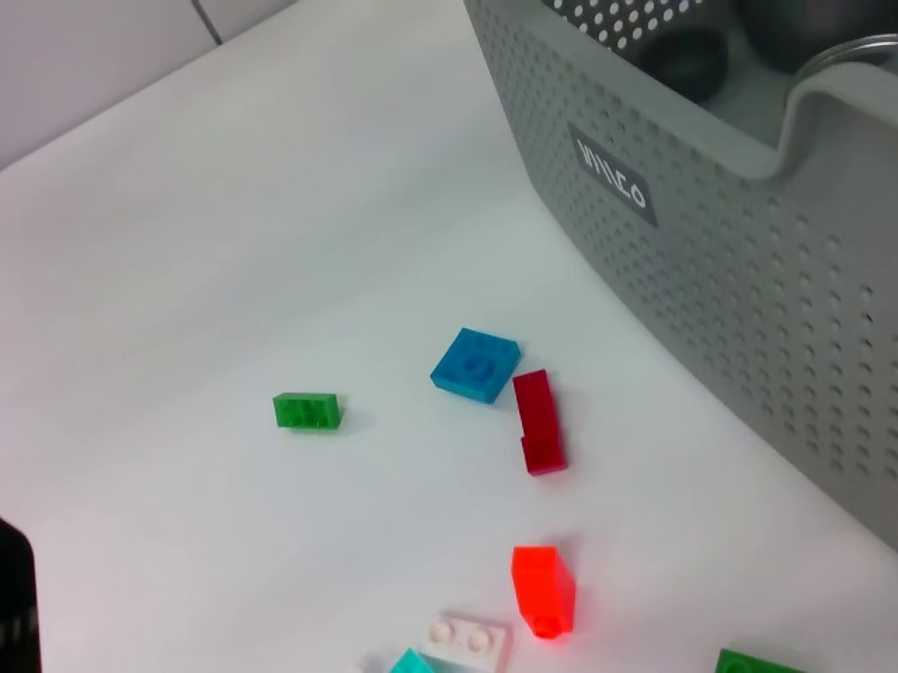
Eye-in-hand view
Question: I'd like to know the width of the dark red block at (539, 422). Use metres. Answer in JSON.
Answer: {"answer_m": 0.016}

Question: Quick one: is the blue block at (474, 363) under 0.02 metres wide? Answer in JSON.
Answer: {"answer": false}

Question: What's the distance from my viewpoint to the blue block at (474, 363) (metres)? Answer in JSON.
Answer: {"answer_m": 0.400}

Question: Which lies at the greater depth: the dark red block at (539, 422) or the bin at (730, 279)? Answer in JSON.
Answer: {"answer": "dark red block"}

